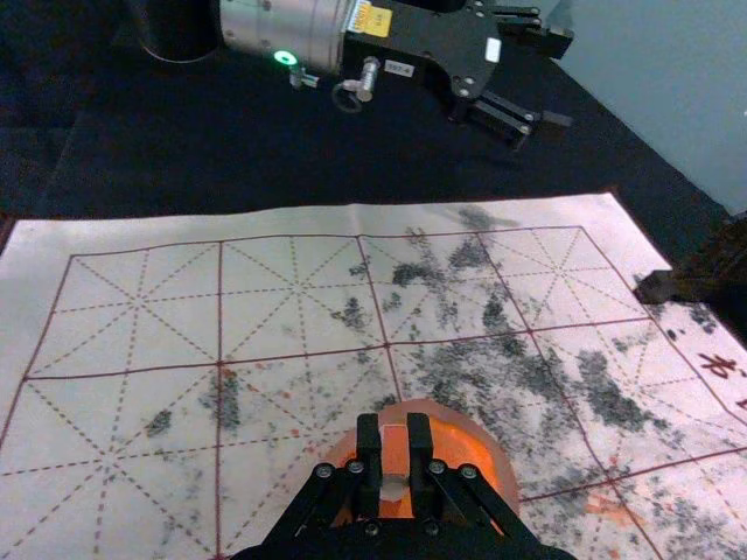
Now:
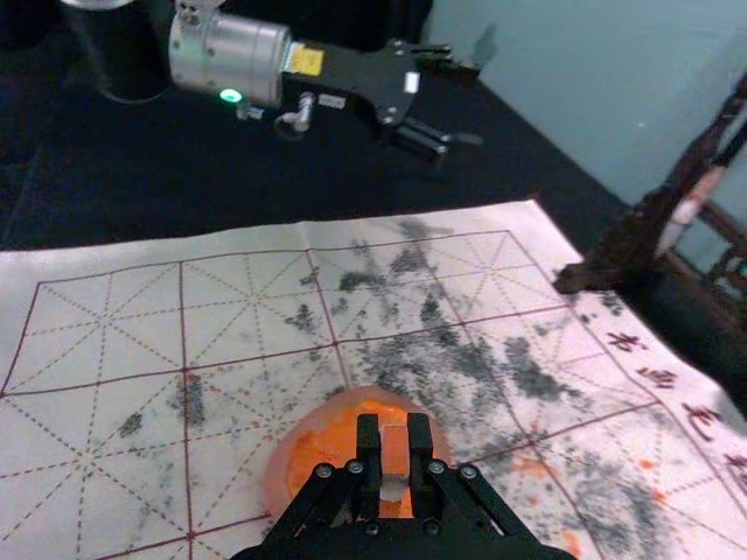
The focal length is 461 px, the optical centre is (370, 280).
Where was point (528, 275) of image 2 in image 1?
[604, 280]
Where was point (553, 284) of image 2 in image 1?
[634, 291]
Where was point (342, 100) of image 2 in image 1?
[410, 68]
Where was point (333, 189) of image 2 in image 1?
[387, 170]
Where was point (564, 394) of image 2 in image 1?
[649, 424]
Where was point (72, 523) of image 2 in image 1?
[90, 533]
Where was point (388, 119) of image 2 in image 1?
[463, 92]
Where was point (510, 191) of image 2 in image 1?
[584, 183]
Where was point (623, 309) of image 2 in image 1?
[717, 326]
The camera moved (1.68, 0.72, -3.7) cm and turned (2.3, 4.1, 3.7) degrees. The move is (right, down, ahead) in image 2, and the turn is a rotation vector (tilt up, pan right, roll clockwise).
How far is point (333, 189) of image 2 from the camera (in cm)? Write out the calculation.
Same point in image 1: (387, 170)
Lens distortion: small
Corrected for the turn = (387, 170) rotated by (-2.3, -4.1, -3.7) degrees = (348, 190)
Disparity in x = 348 − 333 = 15 px
Pixels from centre = 348 − 370 = -22 px
Depth = (focal length × move right − pixels from centre × move ahead) ÷ disparity = (461 × 1.68 − (-22) × (-3.7)) ÷ 15 = (774.48 − 81.4) ÷ 15 = 693.08 ÷ 15 = 46.2 cm
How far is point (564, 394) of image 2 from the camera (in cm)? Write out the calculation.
Same point in image 1: (649, 424)
Lens distortion: small
Corrected for the turn = (649, 424) rotated by (-2.3, -4.1, -3.7) degrees = (618, 421)
Disparity in x = 618 − 564 = 54 px
Pixels from centre = 618 − 370 = 248 px
Depth = (focal length × move right − pixels from centre × move ahead) ÷ disparity = (461 × 1.68 − 248 × (-3.7)) ÷ 54 = (774.48 − (-917.6)) ÷ 54 = 1692.08 ÷ 54 = 31.3 cm
